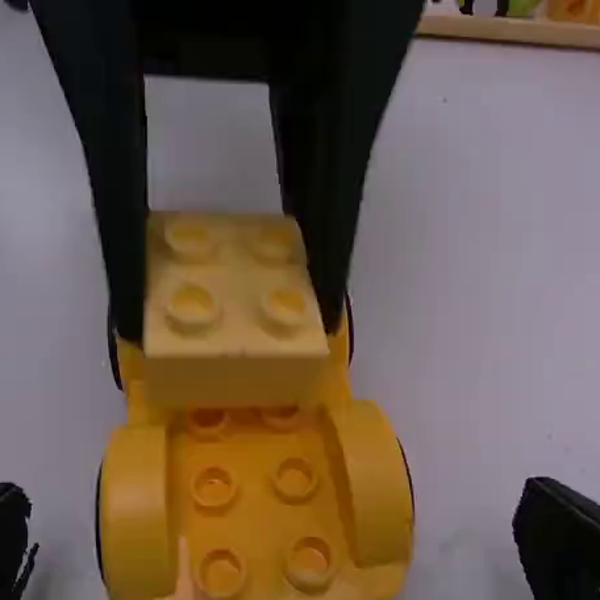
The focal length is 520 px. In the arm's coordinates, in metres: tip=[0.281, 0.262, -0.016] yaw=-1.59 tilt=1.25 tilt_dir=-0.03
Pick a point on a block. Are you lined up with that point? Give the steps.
Block: at (232, 317)
Spot straight below the gripper: (274, 519)
Error right in the image ≈ -0.008 m
Error up in the image ≈ 0.023 m
Image right, in the arm's axes = (cos(yaw), sin(yaw)) = (cos(-1.59), sin(-1.59)) = (-0.019, -1.000)
Image up, in the arm's axes = (-sin(yaw), cos(yaw)) = (1.000, -0.019)
Move = error right × image right + error up × image up = -0.008 × (-0.019, -1.000) + 0.023 × (1.000, -0.019) = (0.023, 0.008) m
Target = tip + move = (0.281, 0.262) + (0.023, 0.008) = (0.304, 0.270) m
Length of the move = √(0.023² + 0.008²) = 0.024 m
Lined up (within 0.02 m)? 0.024 ≥ 0.02, so no
